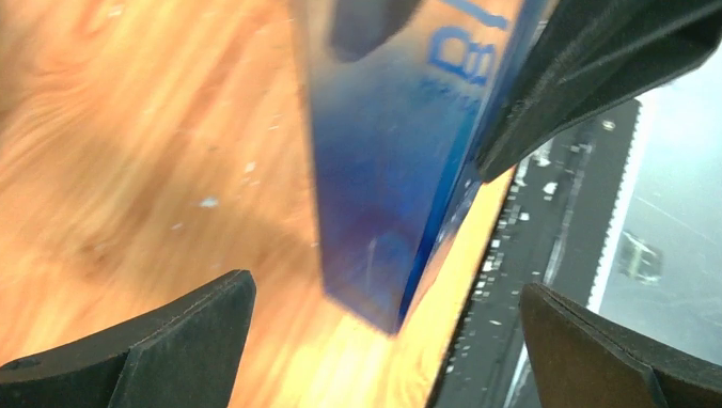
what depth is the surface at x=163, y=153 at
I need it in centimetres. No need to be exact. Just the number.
35
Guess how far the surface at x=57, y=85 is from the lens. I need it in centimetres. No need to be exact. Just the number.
34
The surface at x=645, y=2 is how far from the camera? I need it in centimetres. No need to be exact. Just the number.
12
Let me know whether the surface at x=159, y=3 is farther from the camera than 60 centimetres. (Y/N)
N
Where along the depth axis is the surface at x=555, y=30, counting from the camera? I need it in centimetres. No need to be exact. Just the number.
11
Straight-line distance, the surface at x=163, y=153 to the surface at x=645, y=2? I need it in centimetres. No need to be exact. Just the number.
32
